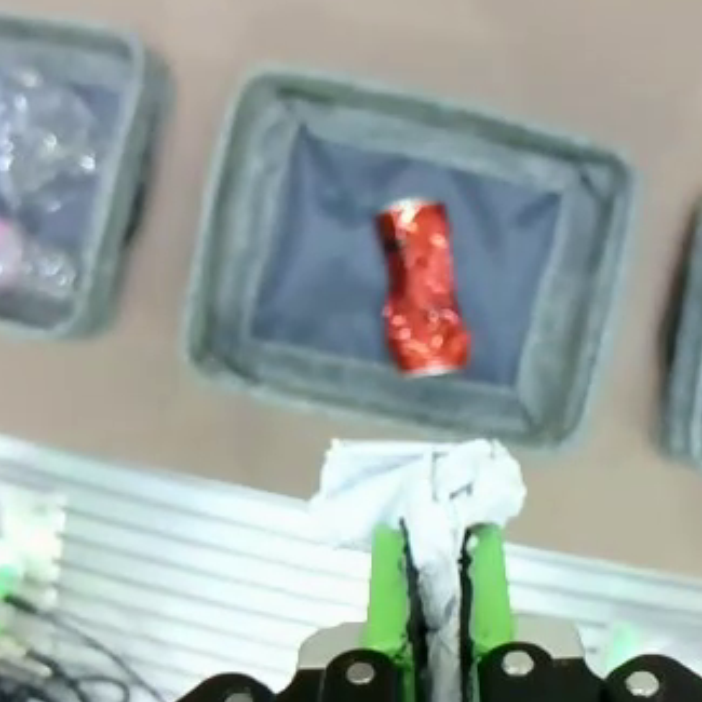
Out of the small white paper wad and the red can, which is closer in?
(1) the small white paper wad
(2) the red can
1
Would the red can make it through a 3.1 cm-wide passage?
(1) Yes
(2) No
2
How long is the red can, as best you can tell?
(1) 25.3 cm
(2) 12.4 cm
2
